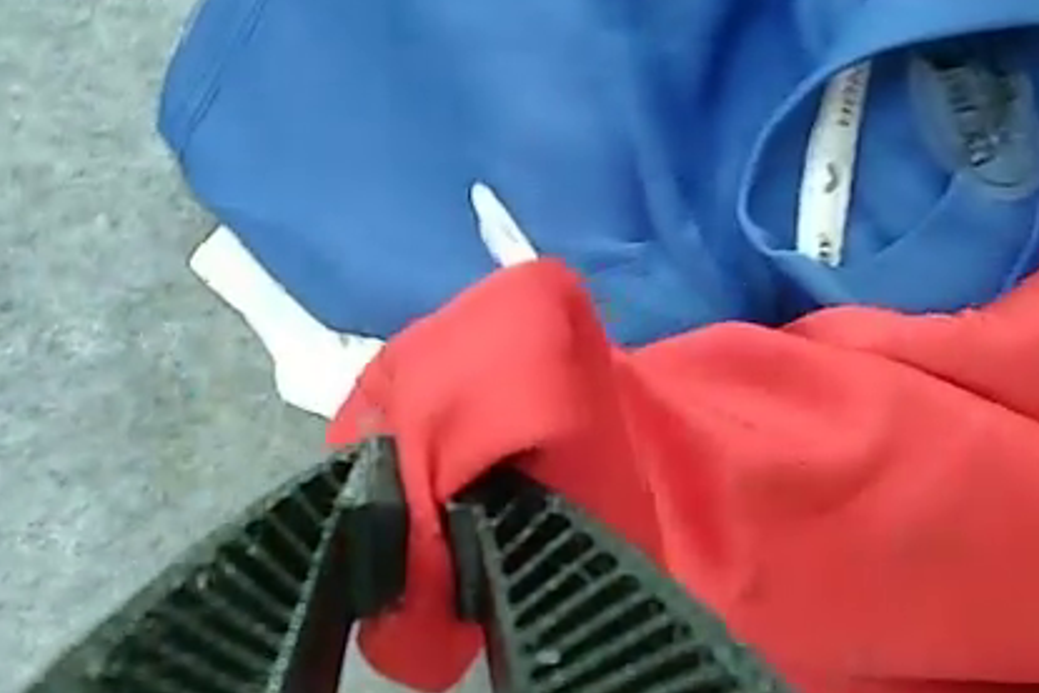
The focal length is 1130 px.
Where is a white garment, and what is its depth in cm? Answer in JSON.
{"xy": [321, 359], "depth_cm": 22.8}
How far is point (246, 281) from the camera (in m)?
0.24
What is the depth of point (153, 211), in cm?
25.7
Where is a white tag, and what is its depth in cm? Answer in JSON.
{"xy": [832, 143], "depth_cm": 20.7}
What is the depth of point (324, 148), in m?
0.21
